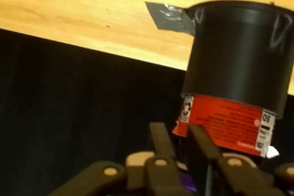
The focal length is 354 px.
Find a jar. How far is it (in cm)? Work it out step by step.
Pixel: (226, 124)
Edge pixels: (181, 112), (271, 135)
Size in the image = sqrt((271 - 181)^2 + (135 - 112)^2) = 93 px
Real size ≈ 6.8 cm
Distance from the camera = focal length * real size / size in the image = 354 * 6.8 / 93 = 25.9 cm
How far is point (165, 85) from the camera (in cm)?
69.3
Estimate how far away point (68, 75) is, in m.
0.78
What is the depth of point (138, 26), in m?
0.37
